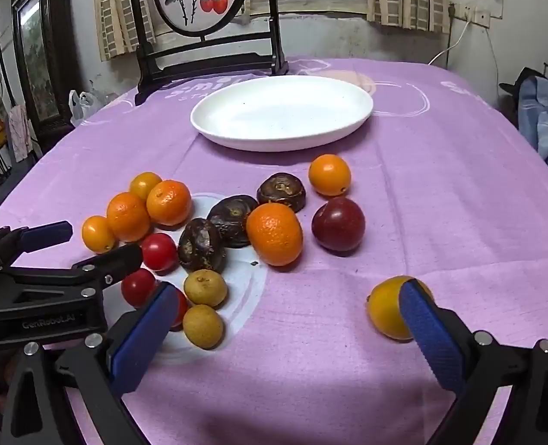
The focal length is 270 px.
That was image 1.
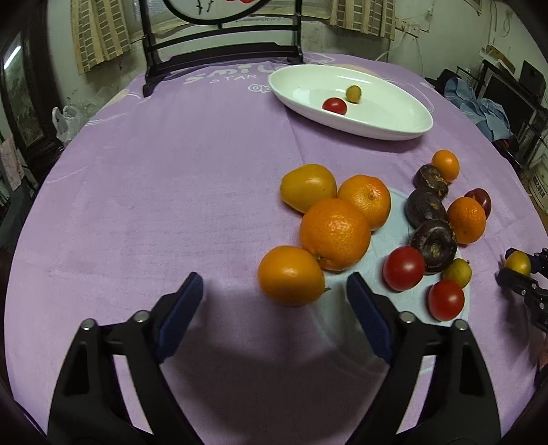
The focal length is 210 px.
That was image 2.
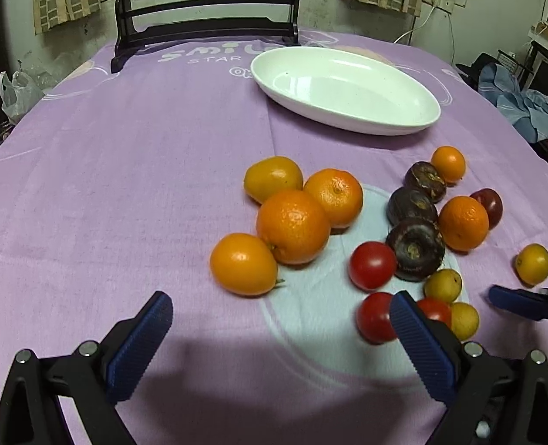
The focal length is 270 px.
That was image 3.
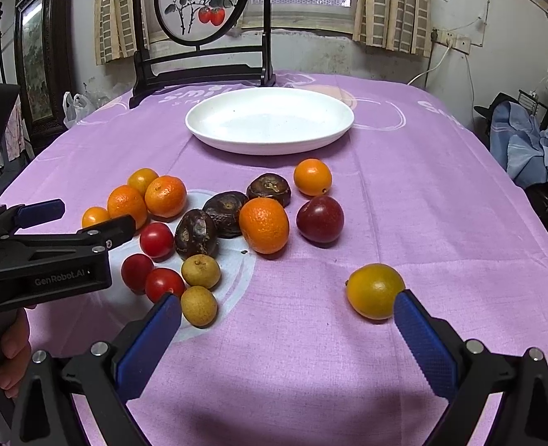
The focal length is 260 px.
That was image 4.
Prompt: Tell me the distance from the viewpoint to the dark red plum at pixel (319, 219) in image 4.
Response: 0.198 meters.

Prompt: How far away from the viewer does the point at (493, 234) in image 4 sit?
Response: 0.204 meters.

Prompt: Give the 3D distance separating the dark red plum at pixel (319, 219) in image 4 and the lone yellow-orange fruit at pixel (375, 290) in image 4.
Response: 0.072 meters.

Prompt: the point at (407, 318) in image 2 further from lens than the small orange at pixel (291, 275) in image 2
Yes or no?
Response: No.

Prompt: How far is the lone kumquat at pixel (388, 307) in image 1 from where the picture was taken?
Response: 0.134 meters.

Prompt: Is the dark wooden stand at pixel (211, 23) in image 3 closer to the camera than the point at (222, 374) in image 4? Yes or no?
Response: No.

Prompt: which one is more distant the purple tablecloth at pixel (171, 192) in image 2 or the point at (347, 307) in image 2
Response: The purple tablecloth at pixel (171, 192) in image 2.

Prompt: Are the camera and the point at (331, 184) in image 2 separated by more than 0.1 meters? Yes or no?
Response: Yes.

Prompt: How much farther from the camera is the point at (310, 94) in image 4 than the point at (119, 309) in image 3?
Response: 0.292 meters.

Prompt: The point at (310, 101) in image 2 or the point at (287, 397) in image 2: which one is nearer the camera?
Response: The point at (287, 397) in image 2.

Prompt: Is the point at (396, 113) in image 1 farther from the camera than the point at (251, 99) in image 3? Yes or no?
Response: Yes.

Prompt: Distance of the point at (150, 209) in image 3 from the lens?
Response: 0.188 meters.

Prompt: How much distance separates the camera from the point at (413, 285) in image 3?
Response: 0.165 meters.

